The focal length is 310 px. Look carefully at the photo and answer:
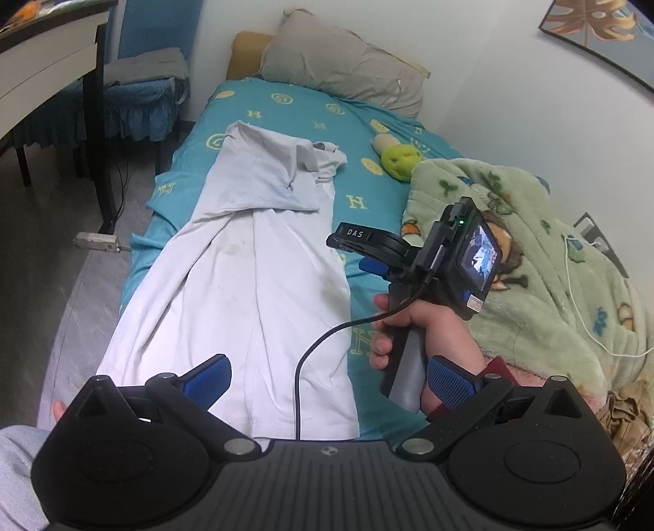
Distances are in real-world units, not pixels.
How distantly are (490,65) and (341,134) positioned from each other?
0.95 metres

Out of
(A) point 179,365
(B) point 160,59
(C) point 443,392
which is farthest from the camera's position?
(B) point 160,59

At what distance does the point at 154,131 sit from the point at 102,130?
0.27 metres

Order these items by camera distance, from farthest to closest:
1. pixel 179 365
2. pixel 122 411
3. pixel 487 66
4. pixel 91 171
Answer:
pixel 487 66
pixel 91 171
pixel 179 365
pixel 122 411

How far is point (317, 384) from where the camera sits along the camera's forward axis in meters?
0.36

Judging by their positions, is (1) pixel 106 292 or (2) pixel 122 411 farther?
(1) pixel 106 292

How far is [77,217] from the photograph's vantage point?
0.81 metres

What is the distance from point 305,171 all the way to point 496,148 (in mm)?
953

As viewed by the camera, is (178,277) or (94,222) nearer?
(178,277)

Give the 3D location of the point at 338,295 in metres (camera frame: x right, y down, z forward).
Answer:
(0.012, 0.014, 0.462)

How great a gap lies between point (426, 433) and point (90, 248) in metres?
1.09

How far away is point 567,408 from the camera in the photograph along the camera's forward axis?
0.07m

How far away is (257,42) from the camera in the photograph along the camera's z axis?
2.962 ft

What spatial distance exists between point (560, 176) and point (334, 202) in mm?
827

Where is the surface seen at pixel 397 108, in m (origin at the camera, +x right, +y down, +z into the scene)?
(0.274, -0.722, 1.073)

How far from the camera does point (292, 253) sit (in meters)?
0.48

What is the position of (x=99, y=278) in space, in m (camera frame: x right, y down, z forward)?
(-0.704, -0.022, 0.737)

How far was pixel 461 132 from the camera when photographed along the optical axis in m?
1.27

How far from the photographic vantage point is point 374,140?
2.807ft

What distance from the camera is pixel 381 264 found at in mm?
310

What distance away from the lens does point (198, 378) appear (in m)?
0.10

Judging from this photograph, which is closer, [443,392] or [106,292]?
[443,392]

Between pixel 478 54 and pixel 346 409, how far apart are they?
1.65 metres
